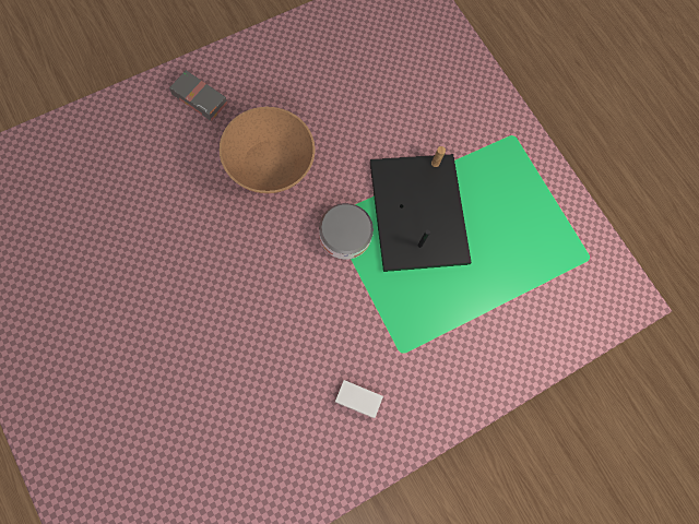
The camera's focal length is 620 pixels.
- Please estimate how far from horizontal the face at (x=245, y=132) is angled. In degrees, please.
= 59
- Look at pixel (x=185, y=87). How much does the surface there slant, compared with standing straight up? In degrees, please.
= 90
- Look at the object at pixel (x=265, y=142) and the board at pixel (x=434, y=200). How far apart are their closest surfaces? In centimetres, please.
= 10.3
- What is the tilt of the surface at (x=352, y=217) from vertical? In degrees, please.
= 90
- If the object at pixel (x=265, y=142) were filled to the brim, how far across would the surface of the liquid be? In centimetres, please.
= 14.2
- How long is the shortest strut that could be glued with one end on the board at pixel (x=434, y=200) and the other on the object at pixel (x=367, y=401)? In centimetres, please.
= 18.3
